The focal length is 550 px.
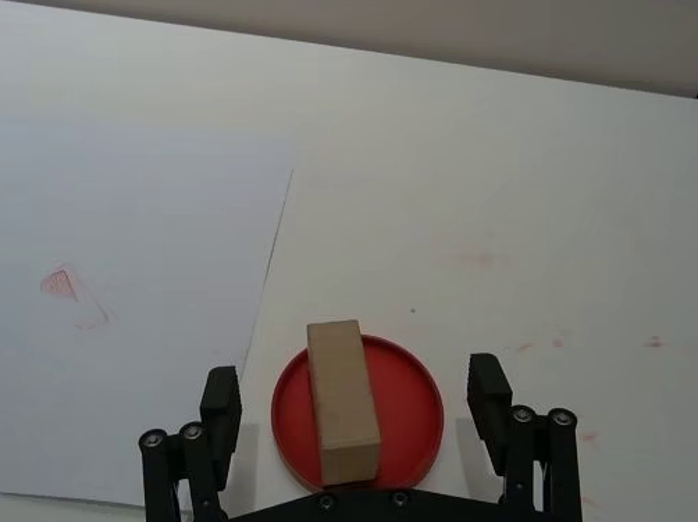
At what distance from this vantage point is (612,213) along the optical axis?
0.292m

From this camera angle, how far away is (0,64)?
336 mm

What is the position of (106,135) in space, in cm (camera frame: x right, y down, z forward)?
(-13.6, -7.1, 30.2)

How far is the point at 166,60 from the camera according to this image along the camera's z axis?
1.162 ft

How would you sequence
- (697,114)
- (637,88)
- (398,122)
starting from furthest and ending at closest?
(637,88)
(697,114)
(398,122)

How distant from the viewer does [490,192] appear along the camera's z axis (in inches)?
11.62

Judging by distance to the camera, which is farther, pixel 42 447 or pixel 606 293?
pixel 606 293

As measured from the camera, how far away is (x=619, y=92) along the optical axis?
369mm

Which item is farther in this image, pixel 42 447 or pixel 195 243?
pixel 195 243

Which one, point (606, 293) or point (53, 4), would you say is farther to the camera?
point (53, 4)

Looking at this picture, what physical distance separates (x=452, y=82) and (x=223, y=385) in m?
0.276

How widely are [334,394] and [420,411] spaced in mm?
46

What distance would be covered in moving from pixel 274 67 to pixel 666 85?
28.4cm

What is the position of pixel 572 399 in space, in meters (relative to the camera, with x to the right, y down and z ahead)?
(0.089, 0.055, 0.220)

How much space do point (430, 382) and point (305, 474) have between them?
2.28 inches

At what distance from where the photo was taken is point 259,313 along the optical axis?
0.236m

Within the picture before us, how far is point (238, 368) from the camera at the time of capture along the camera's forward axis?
0.218 m

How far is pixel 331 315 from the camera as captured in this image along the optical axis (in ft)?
0.780

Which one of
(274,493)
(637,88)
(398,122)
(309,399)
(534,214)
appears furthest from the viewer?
(637,88)

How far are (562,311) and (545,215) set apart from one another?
61mm

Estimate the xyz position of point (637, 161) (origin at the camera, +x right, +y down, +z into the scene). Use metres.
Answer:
(0.171, -0.059, 0.322)

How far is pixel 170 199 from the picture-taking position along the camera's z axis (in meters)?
0.275

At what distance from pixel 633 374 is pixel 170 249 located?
0.211 meters
